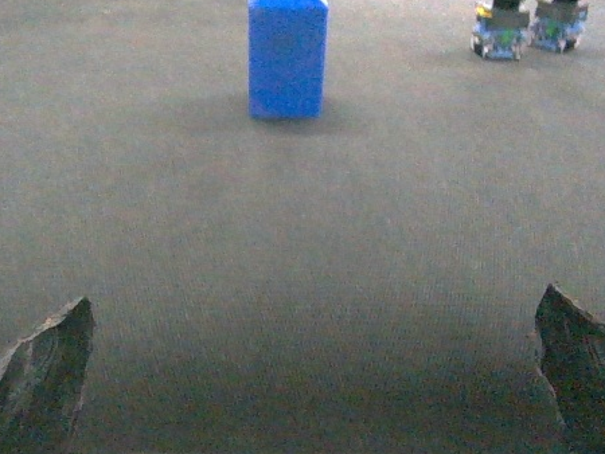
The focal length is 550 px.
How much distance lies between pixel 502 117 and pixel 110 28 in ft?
1.227

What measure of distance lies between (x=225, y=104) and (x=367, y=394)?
22.4cm

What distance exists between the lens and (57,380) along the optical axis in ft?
0.277

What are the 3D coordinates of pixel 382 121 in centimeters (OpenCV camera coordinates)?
(5.0, -6.6, 34.1)

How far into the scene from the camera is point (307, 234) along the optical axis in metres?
0.241

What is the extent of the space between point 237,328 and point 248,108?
0.179 m

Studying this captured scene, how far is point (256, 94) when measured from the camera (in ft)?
1.077

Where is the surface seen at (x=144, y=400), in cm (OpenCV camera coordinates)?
(-5.7, 6.3, 19.5)

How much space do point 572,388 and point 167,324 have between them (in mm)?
145

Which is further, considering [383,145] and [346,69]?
[346,69]

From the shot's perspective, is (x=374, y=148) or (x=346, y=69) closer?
(x=374, y=148)

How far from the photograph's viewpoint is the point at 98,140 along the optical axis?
1.004 ft

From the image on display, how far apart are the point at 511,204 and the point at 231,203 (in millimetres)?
133

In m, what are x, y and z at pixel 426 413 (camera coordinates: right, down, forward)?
(0.044, 0.067, 0.201)

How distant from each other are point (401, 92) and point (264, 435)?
0.267 meters

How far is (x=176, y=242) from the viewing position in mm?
233

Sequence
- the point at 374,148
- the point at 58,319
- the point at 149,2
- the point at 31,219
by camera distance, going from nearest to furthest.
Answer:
1. the point at 58,319
2. the point at 31,219
3. the point at 374,148
4. the point at 149,2

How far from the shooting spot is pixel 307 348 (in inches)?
7.87

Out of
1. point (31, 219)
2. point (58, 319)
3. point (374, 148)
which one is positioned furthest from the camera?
point (374, 148)

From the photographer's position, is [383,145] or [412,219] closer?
[412,219]

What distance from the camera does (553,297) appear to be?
0.331 feet

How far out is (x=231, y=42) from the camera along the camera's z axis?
18.93 inches

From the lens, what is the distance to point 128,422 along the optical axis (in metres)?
0.196
